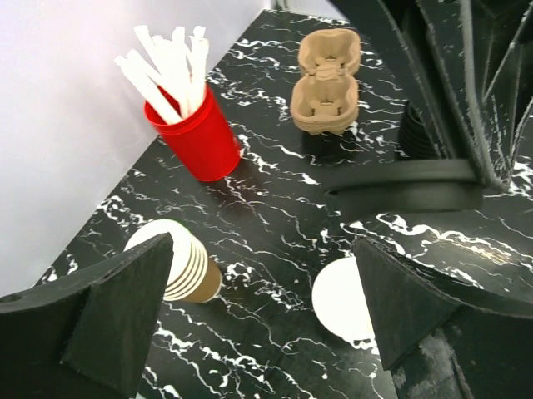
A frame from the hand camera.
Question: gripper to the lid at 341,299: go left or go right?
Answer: right

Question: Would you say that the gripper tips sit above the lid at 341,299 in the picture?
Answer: yes

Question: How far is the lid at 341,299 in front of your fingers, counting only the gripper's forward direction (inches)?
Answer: 2.6

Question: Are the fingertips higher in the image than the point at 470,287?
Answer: yes

